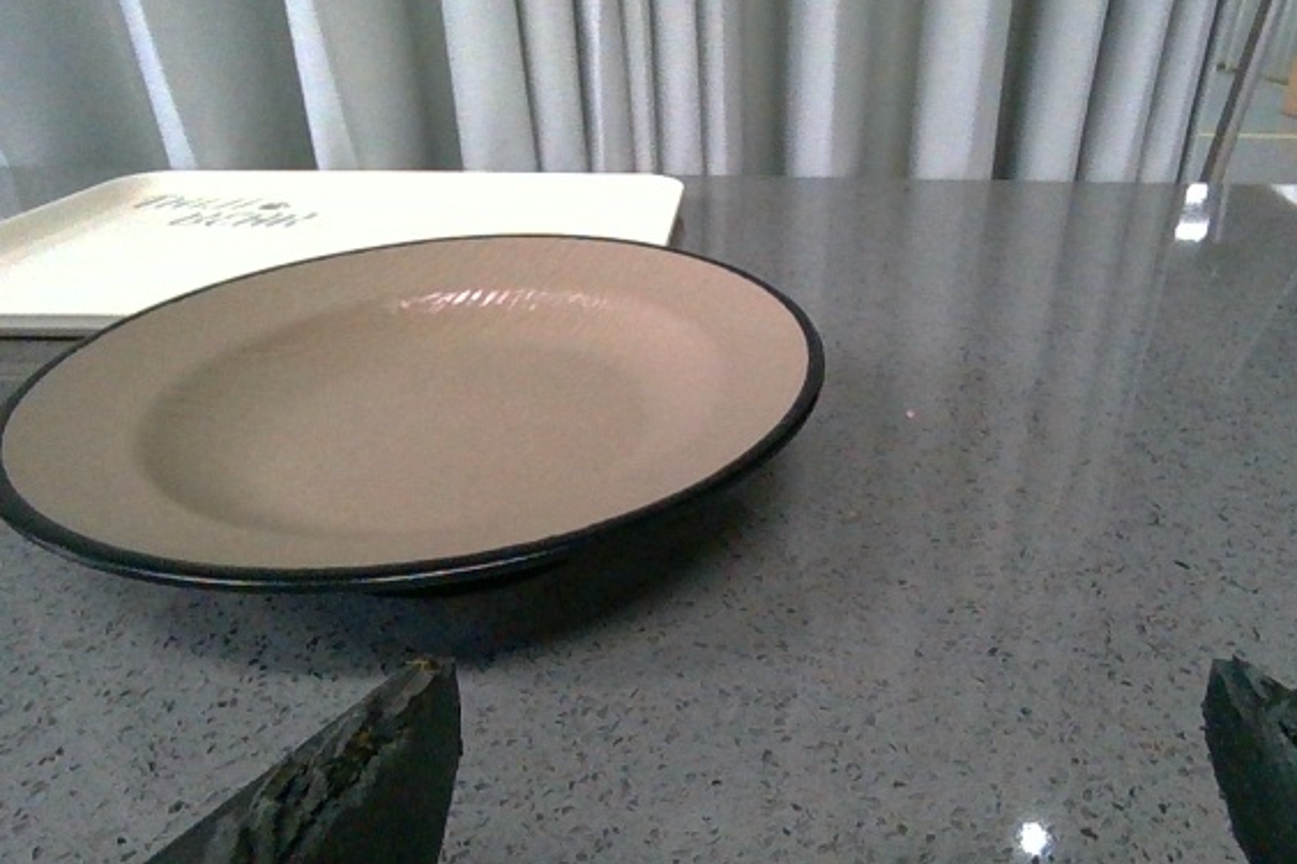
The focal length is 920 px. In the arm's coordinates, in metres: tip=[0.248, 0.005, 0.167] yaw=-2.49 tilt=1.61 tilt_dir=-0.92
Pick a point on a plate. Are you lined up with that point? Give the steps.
Plate: pixel (457, 408)
Going straight down, the gripper lands: below the picture
Offset right in the picture ≈ -0.104 m
Offset up in the picture ≈ 0.200 m
Picture right, in the arm's axes = (cos(yaw), sin(yaw)) = (cos(-2.49), sin(-2.49)) = (-0.795, -0.606)
Picture up, in the arm's axes = (-sin(yaw), cos(yaw)) = (0.606, -0.795)
Move = offset right × picture right + offset up × picture up = -0.104 × (-0.795, -0.606) + 0.200 × (0.606, -0.795) = (0.204, -0.096) m
Target = tip + move = (0.248, 0.005) + (0.204, -0.096) = (0.452, -0.091) m
Length of the move = √(0.204² + (-0.096)²) = 0.225 m
Lined up (within 0.02 m)? 0.225 ≥ 0.02, so no
